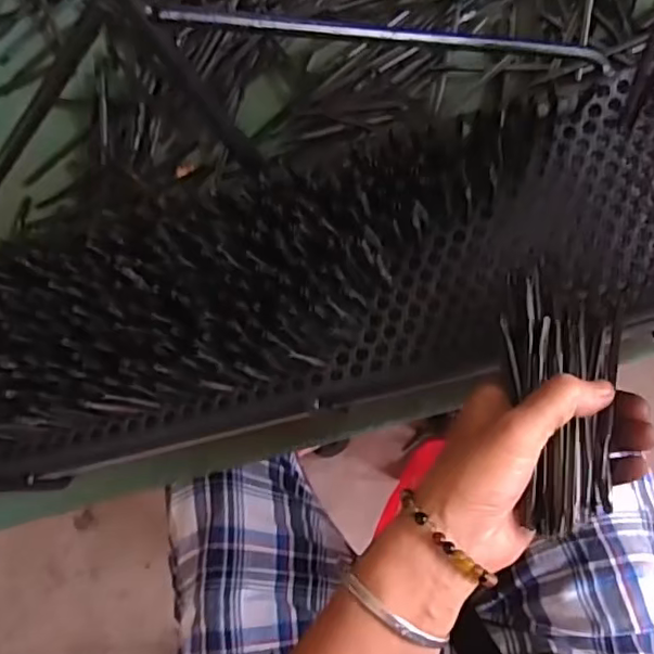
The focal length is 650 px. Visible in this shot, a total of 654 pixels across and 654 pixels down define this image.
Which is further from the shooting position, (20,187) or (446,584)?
(20,187)

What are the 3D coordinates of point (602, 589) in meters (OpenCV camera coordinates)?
(0.188, 0.178, 0.414)

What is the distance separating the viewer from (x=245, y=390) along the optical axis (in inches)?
15.52

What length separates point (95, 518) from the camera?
118.7 cm

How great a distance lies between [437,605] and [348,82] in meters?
0.371

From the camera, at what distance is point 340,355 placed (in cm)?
38.0

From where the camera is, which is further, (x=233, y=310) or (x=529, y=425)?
(x=233, y=310)

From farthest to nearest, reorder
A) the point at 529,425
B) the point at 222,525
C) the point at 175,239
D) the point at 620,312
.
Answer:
the point at 222,525
the point at 175,239
the point at 620,312
the point at 529,425

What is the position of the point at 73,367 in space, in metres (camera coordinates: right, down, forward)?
(-0.136, 0.023, 0.376)

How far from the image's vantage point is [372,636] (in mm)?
292

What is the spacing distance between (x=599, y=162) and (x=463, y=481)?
206 mm

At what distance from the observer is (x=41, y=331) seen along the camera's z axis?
38.3cm

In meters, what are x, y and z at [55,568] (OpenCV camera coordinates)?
(-0.463, 0.425, 1.181)

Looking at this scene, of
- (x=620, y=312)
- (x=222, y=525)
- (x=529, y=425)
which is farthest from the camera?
(x=222, y=525)

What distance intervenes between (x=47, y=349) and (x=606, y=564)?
0.378m

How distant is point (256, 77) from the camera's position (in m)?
0.510

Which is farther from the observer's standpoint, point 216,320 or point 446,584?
point 216,320

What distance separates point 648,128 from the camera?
0.361 meters

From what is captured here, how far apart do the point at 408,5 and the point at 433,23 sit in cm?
2.7

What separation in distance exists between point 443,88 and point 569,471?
301mm

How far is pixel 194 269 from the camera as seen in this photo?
0.370 meters

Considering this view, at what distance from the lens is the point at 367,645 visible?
0.955 ft

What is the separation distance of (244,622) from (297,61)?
0.425 metres
